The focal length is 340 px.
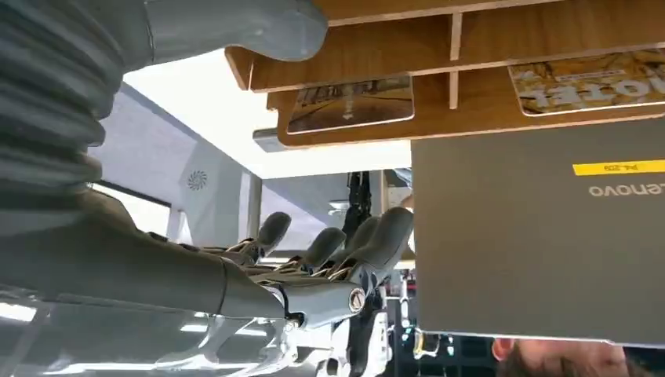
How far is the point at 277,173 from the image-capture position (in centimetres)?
63.8

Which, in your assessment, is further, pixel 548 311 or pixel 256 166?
pixel 256 166

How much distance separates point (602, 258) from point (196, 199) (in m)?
1.418

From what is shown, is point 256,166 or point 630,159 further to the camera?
point 256,166

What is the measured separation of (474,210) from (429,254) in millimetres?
58

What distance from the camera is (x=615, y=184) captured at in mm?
282

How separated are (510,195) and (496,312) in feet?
0.339

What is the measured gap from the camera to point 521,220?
28.5cm

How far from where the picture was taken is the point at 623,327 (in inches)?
9.02

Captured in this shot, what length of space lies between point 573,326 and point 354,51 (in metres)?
0.239

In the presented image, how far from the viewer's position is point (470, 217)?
0.973ft

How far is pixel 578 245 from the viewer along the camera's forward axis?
0.265m

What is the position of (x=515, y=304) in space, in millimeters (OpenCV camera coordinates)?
(137, 85, 252)

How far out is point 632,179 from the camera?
0.281 meters

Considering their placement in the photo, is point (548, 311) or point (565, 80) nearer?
point (565, 80)

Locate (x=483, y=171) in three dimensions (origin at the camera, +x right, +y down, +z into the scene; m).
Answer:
(0.141, -0.018, 0.317)

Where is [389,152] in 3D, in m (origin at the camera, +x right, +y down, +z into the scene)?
(0.091, -0.062, 0.551)

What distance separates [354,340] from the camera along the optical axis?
73.31 inches

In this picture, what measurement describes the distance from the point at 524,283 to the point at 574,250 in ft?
0.161

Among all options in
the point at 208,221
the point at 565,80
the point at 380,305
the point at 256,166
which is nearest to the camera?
the point at 565,80

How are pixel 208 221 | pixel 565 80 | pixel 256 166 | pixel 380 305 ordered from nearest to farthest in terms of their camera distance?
pixel 565 80 < pixel 256 166 < pixel 208 221 < pixel 380 305

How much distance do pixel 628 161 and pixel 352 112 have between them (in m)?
0.285

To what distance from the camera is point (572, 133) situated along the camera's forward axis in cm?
31.5
